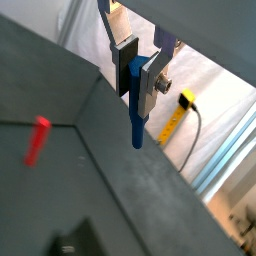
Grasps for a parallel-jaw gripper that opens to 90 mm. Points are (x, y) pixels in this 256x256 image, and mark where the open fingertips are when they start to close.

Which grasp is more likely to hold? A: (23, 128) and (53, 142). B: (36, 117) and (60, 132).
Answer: A

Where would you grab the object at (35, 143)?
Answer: [[24, 126], [52, 142]]

